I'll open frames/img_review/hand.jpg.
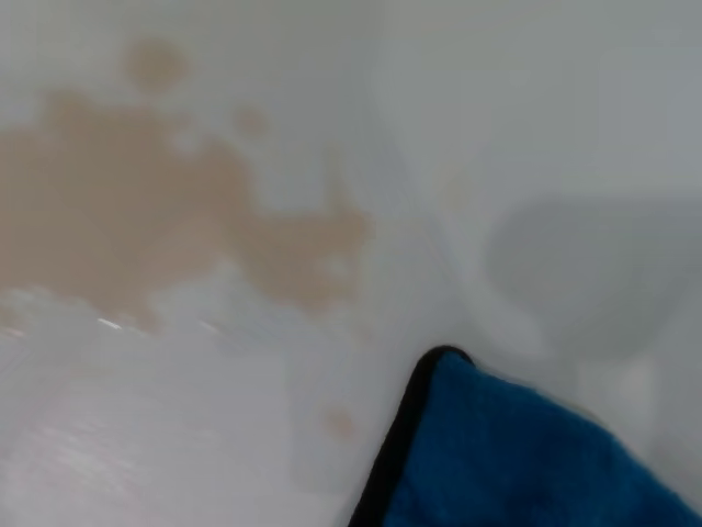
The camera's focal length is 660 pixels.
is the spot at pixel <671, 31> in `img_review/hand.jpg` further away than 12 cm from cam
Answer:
yep
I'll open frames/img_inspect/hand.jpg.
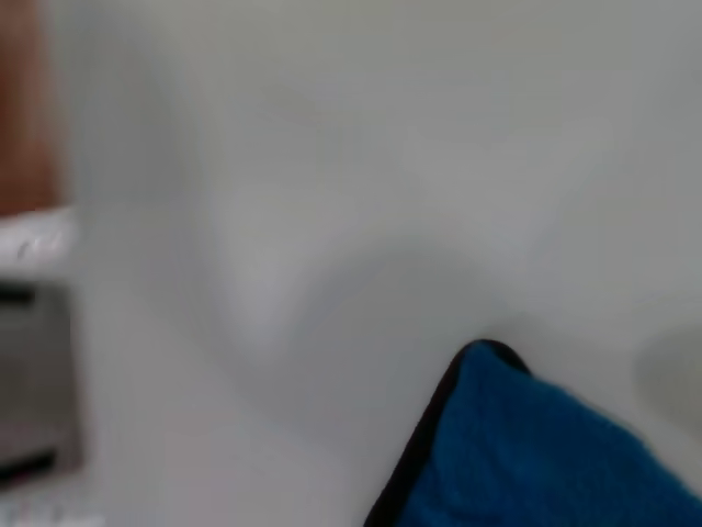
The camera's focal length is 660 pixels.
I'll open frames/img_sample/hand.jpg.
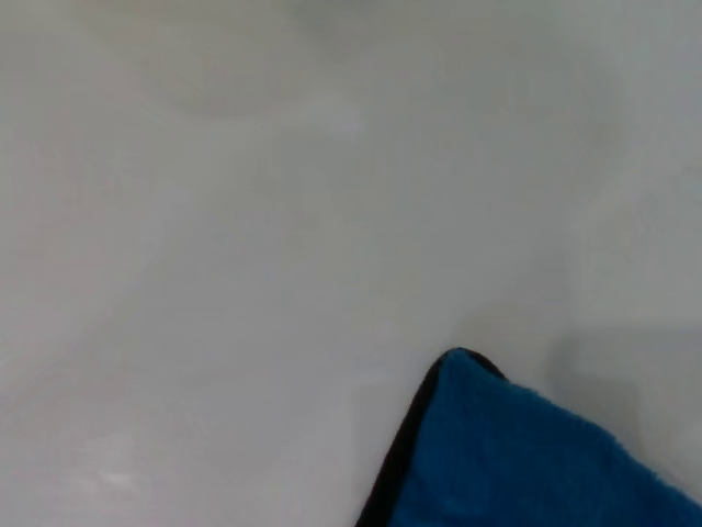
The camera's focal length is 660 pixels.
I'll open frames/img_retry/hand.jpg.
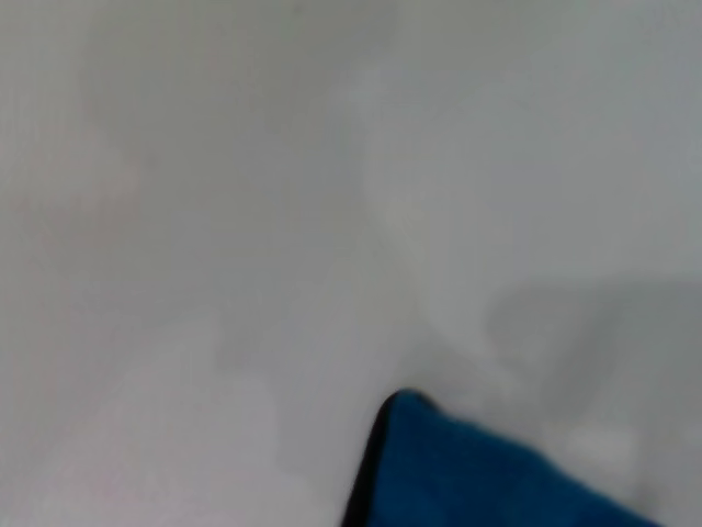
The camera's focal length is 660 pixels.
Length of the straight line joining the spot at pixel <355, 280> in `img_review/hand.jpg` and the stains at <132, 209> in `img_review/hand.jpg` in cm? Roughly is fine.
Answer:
7 cm
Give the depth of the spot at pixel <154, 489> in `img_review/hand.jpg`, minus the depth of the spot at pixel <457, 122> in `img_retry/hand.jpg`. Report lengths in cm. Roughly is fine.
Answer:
-7 cm
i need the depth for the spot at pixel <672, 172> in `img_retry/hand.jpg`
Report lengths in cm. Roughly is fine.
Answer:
27 cm
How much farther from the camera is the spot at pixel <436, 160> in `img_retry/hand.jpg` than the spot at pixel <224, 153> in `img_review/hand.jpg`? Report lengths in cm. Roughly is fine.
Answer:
5 cm
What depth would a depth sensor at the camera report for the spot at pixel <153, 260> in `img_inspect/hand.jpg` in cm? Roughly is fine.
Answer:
29 cm
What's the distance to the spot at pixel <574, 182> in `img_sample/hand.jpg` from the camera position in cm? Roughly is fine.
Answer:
22 cm
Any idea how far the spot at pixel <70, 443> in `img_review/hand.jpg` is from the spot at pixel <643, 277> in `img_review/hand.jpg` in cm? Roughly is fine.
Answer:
18 cm
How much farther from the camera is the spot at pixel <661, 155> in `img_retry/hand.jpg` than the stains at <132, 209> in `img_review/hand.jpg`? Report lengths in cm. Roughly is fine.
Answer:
7 cm
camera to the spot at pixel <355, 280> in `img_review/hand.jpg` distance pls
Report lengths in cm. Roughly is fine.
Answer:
20 cm
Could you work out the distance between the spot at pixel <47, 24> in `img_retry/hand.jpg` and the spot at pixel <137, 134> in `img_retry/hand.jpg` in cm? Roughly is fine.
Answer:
5 cm
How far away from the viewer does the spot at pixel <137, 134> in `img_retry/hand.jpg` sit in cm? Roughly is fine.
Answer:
23 cm
